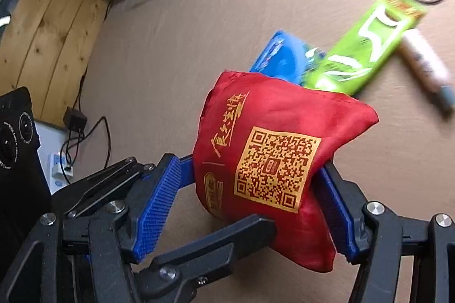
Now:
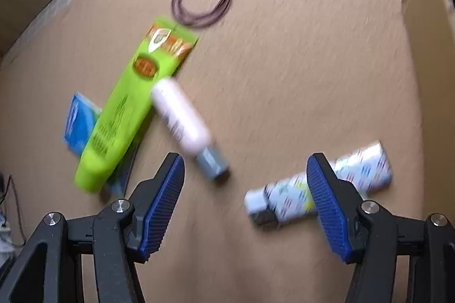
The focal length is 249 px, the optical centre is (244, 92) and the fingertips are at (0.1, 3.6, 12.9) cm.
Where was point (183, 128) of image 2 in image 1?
[432, 67]
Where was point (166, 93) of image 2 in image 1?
[414, 40]
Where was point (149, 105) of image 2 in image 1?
[394, 47]
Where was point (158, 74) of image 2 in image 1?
[400, 26]
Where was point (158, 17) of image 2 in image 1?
out of view
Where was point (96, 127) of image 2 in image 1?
[329, 57]
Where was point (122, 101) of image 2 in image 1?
[362, 40]
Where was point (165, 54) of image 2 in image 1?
[402, 14]
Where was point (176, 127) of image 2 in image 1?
[425, 66]
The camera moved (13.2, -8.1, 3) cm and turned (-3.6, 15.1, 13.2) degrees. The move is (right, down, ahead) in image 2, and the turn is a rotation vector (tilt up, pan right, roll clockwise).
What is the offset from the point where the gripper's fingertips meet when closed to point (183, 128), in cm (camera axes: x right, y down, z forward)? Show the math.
Match in image 1: (432, 67)
Lens distortion: too large to triangulate
Estimated depth ≈ 15.1 cm
Right of the camera ≈ -3.8 cm
Down from the camera ≈ 2.3 cm
Offset = (right, down, depth) − fingertips = (-3.8, 2.3, 15.1) − (0.1, 3.6, 12.9) = (-3.9, -1.3, 2.2) cm
Between the fingers? no
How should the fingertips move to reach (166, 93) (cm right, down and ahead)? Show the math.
Match in image 1: (414, 40)
Lens distortion: too large to triangulate
Estimated depth ≈ 16.0 cm
Right of the camera ≈ -5.2 cm
Down from the camera ≈ 0.1 cm
Offset = (right, down, depth) − fingertips = (-5.2, 0.1, 16.0) − (0.1, 3.6, 12.9) = (-5.3, -3.5, 3.1) cm
Between the fingers? no
